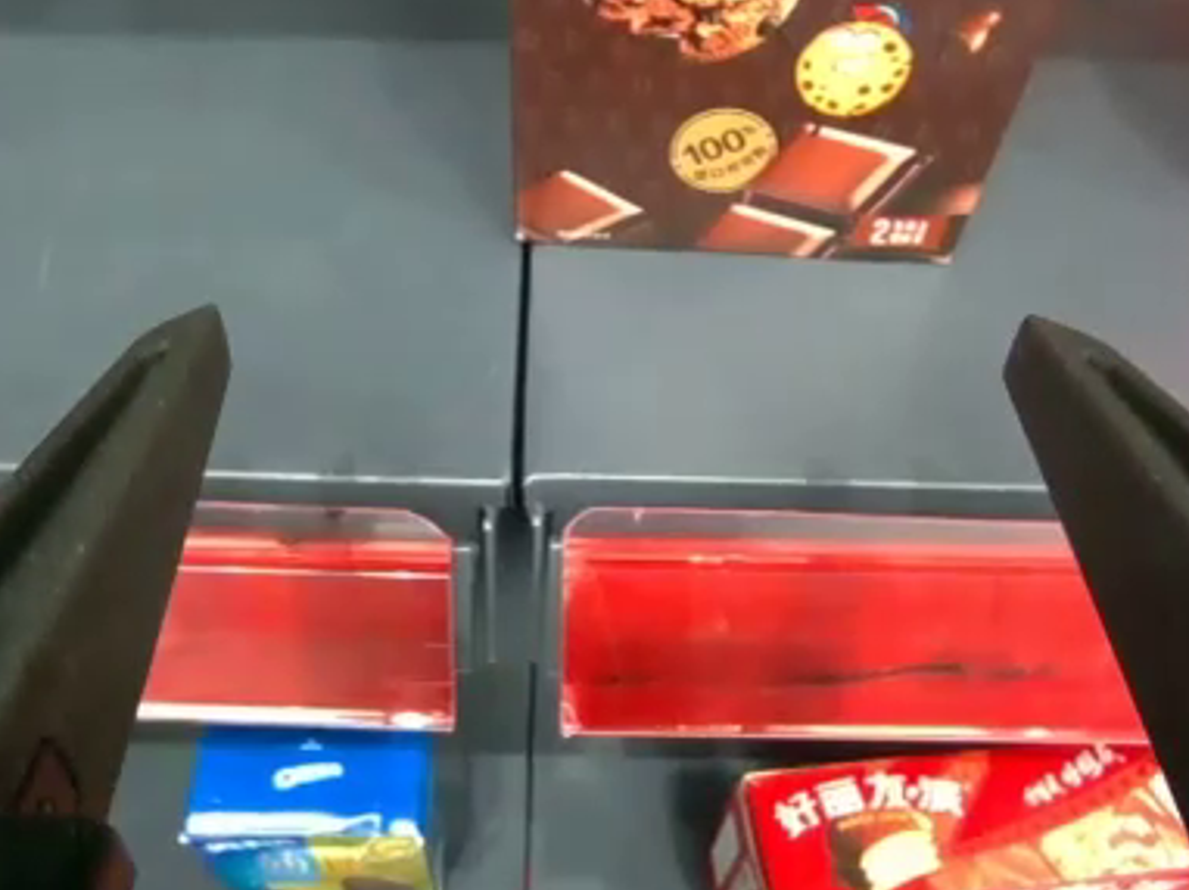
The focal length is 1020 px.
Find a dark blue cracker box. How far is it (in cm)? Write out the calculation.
Position in the image: (312, 798)
Edge pixels: (188, 818), (431, 818)
Size in pixels = 431 − 188 = 243 px
True size ≈ 9.8 cm
Distance = focal length × true size ÷ size in pixels = 1020 × 9.8 ÷ 243 = 41.1 cm
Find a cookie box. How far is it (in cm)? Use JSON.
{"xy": [988, 832], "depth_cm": 43.6}
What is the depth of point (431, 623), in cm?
18.3
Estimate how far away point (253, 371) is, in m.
0.20
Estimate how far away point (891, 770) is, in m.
0.45
